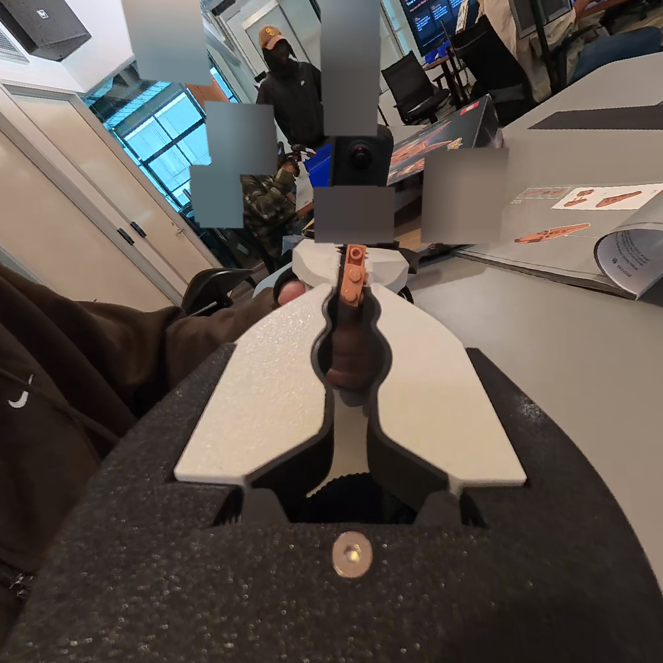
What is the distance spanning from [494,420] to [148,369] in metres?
0.379

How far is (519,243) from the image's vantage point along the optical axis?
0.316m

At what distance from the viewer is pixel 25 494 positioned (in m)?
0.255

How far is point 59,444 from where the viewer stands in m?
0.276

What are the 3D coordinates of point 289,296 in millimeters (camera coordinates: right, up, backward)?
(-24, 22, -210)

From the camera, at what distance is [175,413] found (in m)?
0.078

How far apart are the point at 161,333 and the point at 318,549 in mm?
391

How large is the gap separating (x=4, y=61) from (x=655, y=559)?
4326mm

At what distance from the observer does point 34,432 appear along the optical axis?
0.882 ft

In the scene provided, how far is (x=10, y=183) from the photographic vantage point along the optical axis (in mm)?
2373

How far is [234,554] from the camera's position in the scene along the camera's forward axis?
5.2 cm

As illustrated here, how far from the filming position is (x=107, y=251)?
2863 millimetres

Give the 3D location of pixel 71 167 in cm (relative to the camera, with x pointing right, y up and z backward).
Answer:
(-204.7, 131.7, -284.4)

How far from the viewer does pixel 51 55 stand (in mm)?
3240

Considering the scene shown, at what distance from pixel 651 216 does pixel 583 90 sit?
540 millimetres

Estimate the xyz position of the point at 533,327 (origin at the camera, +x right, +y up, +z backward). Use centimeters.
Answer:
(14.6, 0.4, -24.1)

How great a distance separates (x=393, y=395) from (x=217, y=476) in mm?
40

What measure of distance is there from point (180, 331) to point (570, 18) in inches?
83.42
